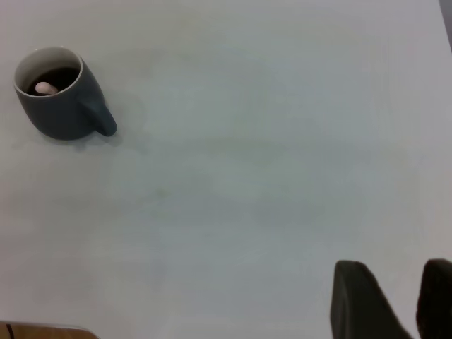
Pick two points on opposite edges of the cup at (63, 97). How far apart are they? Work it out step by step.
Real size ≈ 9.3 cm
Edge pixels: (27, 116), (97, 81)
Size in pixels = √((97 − 27)² + (116 − 81)²) = 78 px
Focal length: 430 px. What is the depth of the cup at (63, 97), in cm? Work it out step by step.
Depth = focal length × real size ÷ size in pixels = 430 × 9.3 ÷ 78 = 51.3 cm
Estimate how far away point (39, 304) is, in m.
0.46
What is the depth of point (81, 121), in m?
0.54
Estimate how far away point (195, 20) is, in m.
0.68
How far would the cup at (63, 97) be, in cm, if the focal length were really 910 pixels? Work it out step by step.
Depth = focal length × real size ÷ size in pixels = 910 × 9.3 ÷ 78 = 108.5 cm
